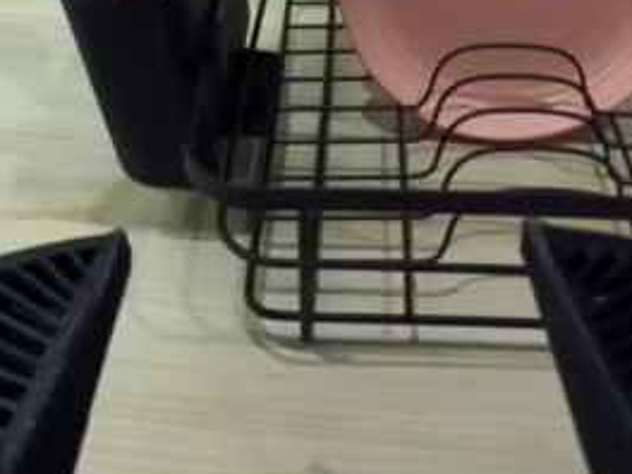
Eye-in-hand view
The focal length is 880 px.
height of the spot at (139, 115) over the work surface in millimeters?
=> about 75 millimetres
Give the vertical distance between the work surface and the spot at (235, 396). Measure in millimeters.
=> about 0 millimetres
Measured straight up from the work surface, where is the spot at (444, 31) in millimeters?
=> about 52 millimetres
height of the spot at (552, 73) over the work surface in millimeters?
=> about 33 millimetres
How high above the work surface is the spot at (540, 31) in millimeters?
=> about 53 millimetres
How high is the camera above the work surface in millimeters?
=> about 288 millimetres
